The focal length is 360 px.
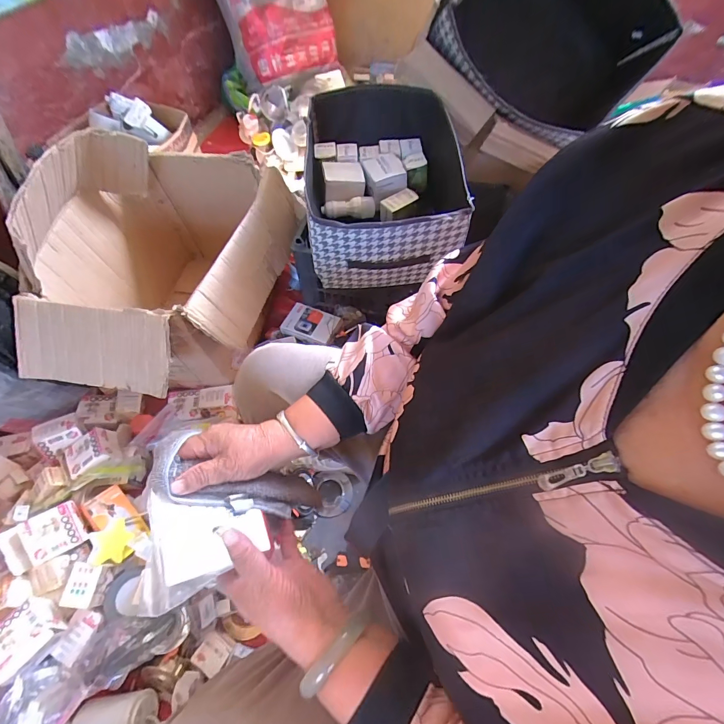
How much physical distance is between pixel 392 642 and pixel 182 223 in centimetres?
116.1

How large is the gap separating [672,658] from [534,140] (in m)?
0.94

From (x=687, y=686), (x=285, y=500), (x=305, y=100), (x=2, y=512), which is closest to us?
(x=687, y=686)

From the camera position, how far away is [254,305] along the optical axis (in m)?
0.78

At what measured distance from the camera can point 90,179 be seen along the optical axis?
835 mm

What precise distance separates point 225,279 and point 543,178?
613 millimetres

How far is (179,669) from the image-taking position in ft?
2.05

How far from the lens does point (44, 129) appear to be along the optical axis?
1158 millimetres

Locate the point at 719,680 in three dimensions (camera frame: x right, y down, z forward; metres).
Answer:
(0.125, 0.111, 0.125)

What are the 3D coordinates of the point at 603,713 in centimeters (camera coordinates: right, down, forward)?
(10.3, 15.0, 15.3)

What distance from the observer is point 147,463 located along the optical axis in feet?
2.74

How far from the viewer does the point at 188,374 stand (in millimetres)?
826

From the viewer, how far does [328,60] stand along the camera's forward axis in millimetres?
1592

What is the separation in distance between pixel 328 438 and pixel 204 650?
0.56m

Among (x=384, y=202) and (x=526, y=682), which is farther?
(x=384, y=202)

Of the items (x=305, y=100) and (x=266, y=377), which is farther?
(x=305, y=100)

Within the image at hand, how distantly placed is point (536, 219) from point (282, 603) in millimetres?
339

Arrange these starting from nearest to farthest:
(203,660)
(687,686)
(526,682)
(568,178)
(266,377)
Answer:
(687,686)
(526,682)
(568,178)
(266,377)
(203,660)

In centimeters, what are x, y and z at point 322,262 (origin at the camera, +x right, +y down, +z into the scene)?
(-7.6, -19.3, 69.9)

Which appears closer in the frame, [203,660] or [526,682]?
[526,682]

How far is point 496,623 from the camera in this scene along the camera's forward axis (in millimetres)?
198

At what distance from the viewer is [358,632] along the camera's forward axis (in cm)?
29.4

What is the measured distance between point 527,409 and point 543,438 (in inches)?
0.71
